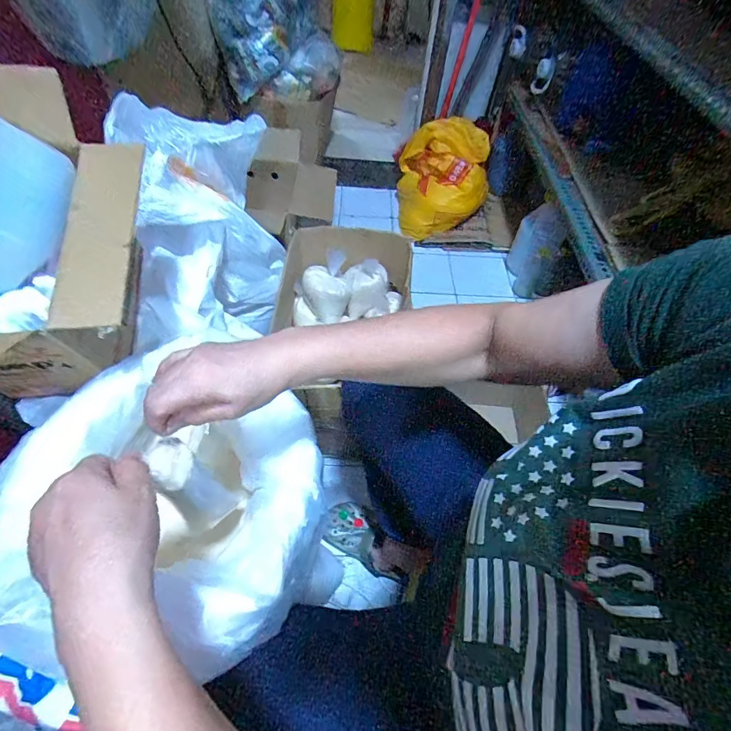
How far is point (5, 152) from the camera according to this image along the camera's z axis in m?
0.431

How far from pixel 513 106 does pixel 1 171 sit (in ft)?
5.216

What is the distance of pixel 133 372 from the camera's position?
48.9 cm

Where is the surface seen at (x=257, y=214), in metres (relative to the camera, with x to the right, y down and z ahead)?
(-0.437, -0.608, 1.630)

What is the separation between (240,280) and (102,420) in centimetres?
48.5

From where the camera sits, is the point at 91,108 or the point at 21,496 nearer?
the point at 21,496

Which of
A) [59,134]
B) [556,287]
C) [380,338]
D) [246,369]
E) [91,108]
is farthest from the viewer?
[556,287]

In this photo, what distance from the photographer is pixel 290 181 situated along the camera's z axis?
4.703 feet

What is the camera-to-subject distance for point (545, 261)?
4.066 ft

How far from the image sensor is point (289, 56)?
1331 millimetres

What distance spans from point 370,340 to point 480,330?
100mm

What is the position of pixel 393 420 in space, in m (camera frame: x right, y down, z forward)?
(0.038, 0.075, 0.553)

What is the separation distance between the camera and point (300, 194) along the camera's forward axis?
1.498m

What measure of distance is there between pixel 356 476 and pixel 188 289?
0.450 m

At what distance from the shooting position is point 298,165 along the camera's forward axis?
135.0cm

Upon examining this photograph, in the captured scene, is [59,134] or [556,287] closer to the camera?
[59,134]

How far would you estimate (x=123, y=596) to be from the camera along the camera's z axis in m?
0.219

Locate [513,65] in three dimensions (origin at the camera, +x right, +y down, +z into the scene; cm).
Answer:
(45.3, -91.9, 124.2)

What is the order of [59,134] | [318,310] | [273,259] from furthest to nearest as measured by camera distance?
1. [318,310]
2. [273,259]
3. [59,134]

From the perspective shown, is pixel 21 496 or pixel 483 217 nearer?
pixel 21 496

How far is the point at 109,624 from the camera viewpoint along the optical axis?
209 millimetres

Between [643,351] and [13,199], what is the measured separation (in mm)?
622

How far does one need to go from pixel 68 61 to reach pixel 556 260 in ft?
3.942
